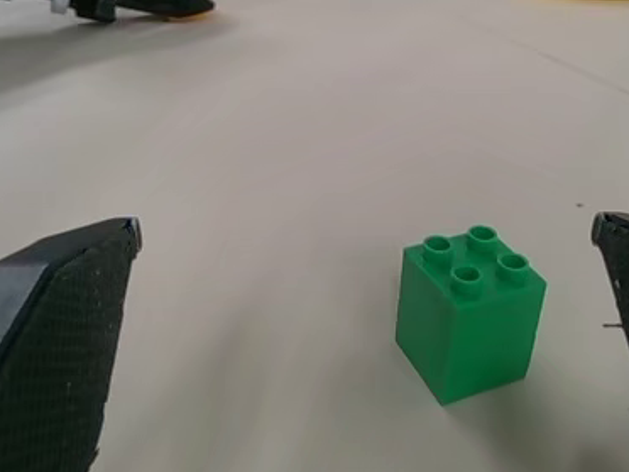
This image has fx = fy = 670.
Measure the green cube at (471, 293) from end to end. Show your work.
True size ≈ 5.3 cm
Edges: (462, 398), (478, 226)
Size in the image = sqrt((478 - 462)^2 + (398 - 226)^2) = 173 px
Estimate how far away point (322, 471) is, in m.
0.178
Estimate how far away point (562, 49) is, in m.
0.496
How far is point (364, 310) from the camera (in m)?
0.236
